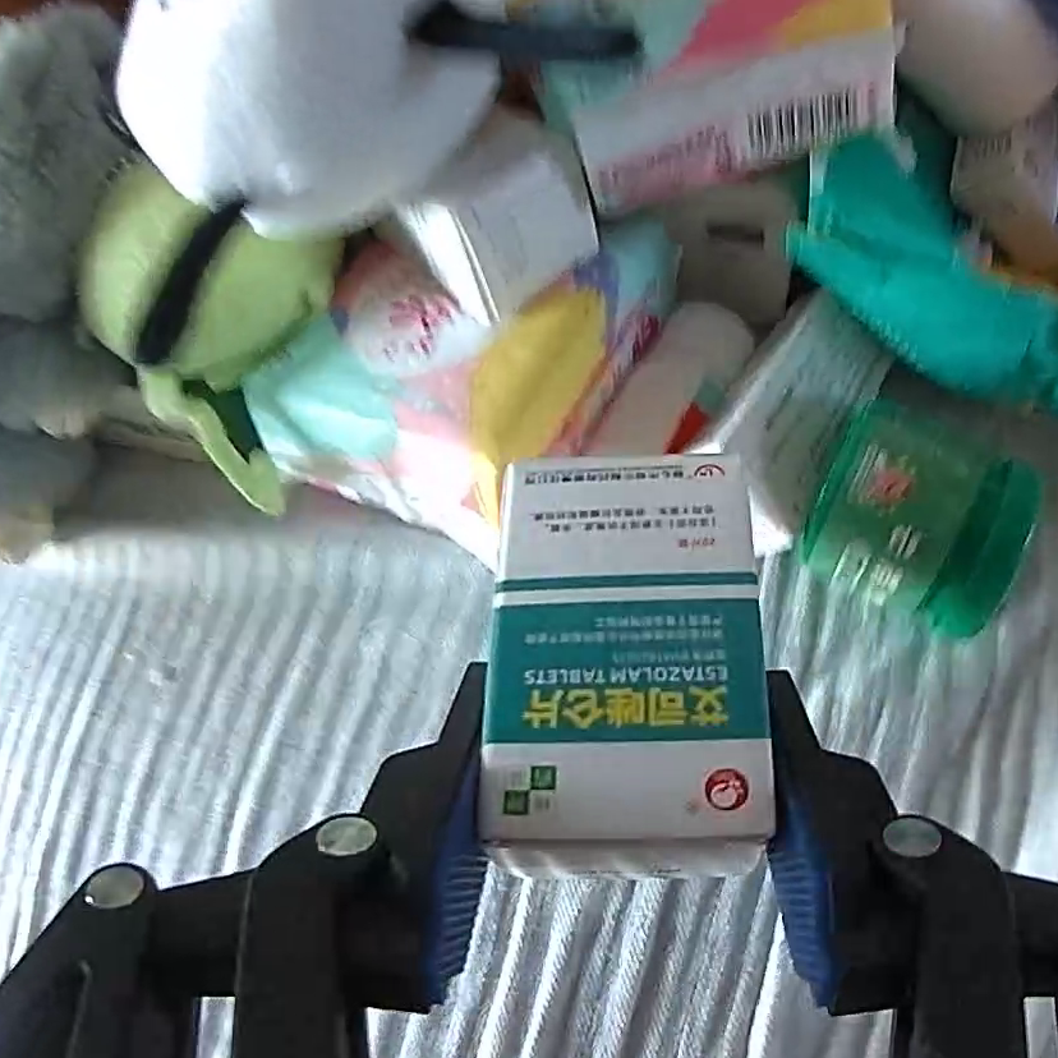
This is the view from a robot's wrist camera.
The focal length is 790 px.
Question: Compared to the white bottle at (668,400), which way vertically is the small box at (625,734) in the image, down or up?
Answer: down

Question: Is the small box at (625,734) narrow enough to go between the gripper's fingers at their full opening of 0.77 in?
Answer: no

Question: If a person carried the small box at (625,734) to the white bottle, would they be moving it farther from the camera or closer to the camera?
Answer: farther

